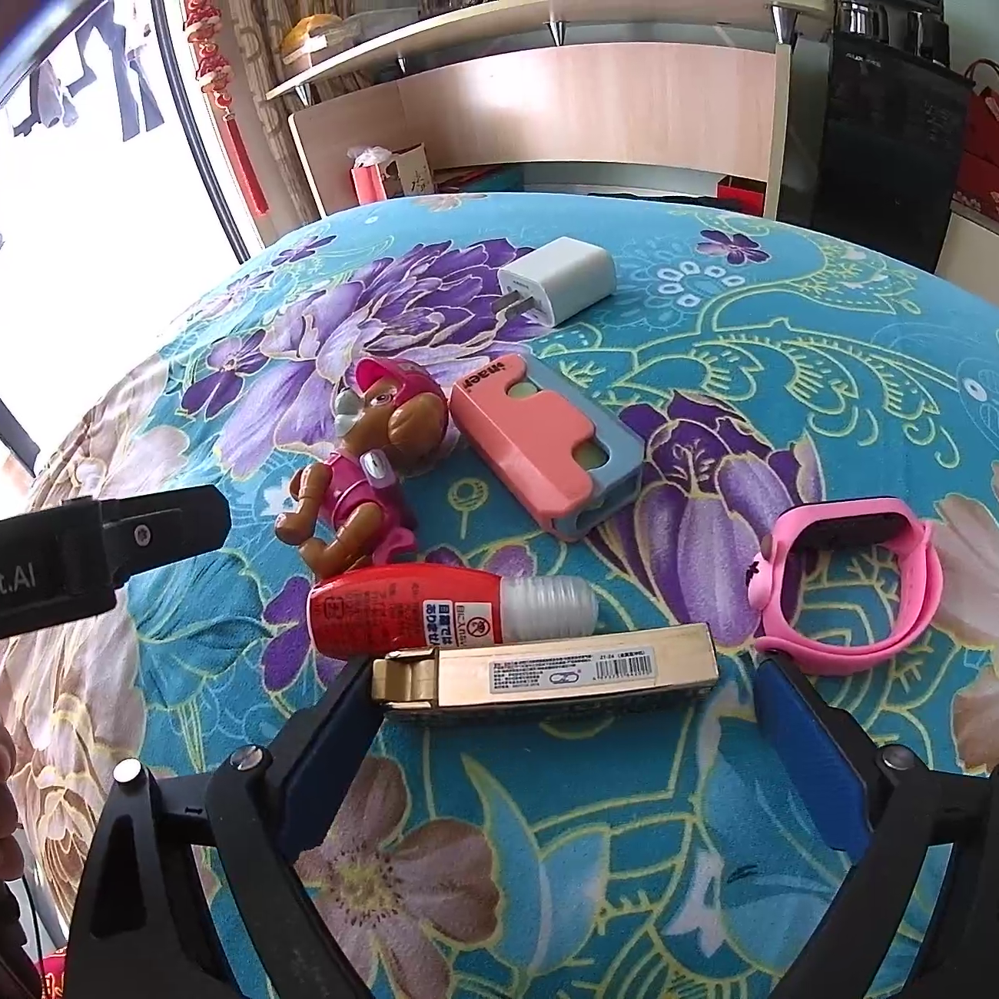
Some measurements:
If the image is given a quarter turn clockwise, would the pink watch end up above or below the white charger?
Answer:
Below.
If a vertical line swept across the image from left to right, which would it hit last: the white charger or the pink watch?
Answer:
The pink watch.
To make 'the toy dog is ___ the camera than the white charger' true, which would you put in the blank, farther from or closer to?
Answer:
Closer to.
